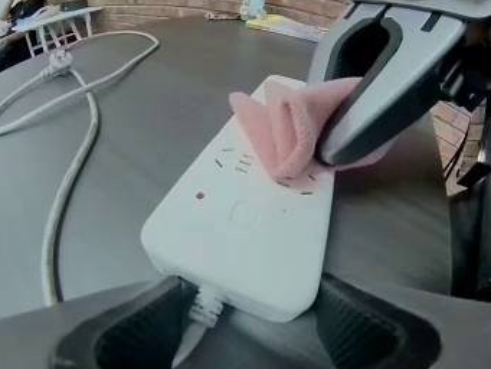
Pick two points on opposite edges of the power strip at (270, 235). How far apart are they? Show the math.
Actual size ≈ 8.4 cm
Edges: (177, 182), (322, 265)
Size in the image = √((322 - 177)² + (265 - 182)²) = 167 px
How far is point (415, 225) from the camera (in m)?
0.143
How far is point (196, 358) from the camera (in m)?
0.080
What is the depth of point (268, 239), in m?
0.097
